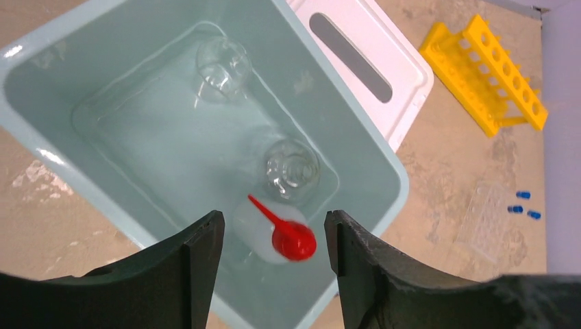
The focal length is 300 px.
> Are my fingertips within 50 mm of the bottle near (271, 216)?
no
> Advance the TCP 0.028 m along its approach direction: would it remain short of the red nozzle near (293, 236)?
yes
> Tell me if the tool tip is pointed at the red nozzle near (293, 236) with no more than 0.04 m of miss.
no
